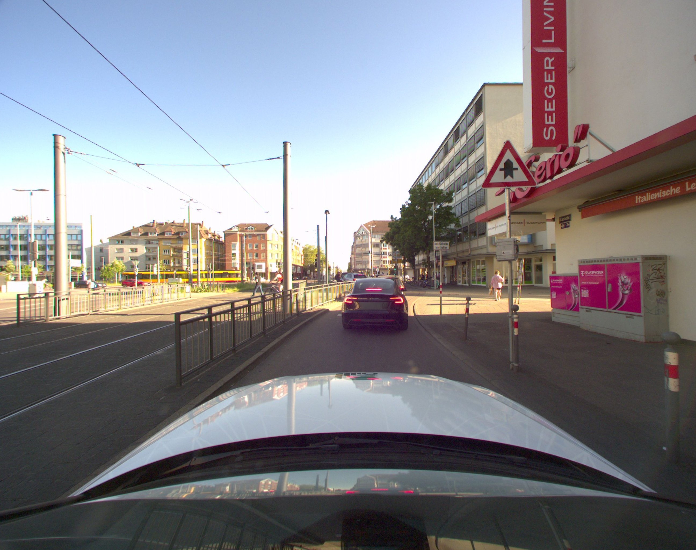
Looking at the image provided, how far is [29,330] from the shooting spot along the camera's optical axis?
729 cm

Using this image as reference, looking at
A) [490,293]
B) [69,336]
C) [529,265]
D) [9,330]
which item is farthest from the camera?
[529,265]

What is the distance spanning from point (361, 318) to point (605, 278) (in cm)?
567

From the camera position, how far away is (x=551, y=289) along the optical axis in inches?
301

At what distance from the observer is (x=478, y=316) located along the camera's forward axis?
891 centimetres

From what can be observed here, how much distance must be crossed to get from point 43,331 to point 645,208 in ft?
49.5

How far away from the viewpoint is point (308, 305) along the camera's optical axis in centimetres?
1005

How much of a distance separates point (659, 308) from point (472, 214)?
25432 millimetres

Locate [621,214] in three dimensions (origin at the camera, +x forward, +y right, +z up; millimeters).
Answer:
(6039, 6226, 1354)

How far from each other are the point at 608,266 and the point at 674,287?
1.02 m

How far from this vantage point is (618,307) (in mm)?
5639

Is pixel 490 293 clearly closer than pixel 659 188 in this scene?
No

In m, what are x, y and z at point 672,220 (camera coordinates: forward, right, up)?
(5.08, 6.25, 1.02)

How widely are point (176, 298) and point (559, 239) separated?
60.8 feet

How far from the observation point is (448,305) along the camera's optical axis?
39.5 ft

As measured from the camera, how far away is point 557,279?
7446 millimetres

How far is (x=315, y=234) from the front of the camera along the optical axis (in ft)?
93.4

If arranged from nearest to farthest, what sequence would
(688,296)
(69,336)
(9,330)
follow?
(688,296)
(69,336)
(9,330)

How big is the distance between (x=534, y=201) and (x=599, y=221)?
1.52 meters

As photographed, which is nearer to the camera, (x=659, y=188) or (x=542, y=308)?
(x=659, y=188)

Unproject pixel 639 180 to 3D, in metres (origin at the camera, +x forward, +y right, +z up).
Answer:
(5.40, 5.95, 1.91)

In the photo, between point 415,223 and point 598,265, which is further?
point 415,223

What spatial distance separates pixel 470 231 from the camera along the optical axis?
29043 mm
